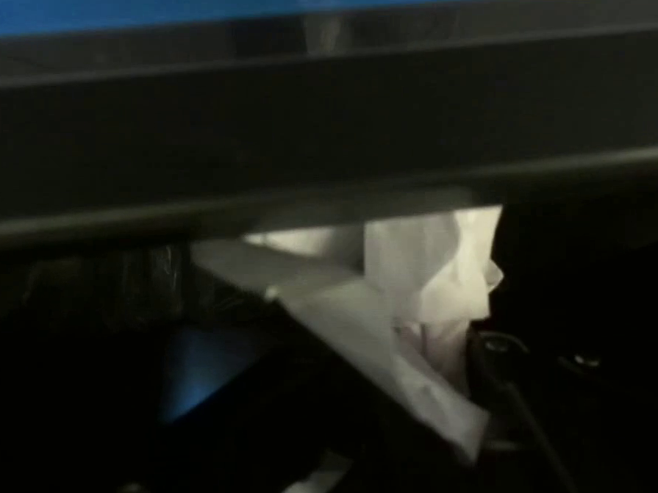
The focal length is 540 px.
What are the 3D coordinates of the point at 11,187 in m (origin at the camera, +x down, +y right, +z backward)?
(-0.007, -0.037, -0.062)

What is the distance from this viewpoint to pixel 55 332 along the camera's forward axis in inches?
14.23

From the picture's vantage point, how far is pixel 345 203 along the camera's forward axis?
0.228 feet

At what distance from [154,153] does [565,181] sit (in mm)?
54

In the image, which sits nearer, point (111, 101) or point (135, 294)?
point (111, 101)

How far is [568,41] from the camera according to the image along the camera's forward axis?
0.07 m

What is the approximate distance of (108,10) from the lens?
0.07 metres

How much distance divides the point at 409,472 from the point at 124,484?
0.141ft

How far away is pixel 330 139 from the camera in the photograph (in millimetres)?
68

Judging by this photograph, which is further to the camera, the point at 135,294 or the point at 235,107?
the point at 135,294

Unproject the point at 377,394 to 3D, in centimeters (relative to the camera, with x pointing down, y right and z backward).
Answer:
(2.8, 0.9, -10.2)

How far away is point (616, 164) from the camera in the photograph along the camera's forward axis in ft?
0.24

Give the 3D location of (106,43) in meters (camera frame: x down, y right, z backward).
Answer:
(-0.025, -0.028, -0.066)

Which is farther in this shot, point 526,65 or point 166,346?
point 166,346

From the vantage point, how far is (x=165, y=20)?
0.222 ft

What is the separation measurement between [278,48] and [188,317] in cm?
38.3

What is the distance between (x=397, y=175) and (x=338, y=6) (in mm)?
24

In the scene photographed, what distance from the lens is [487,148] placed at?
2.78 inches

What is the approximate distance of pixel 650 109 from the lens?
0.07 meters
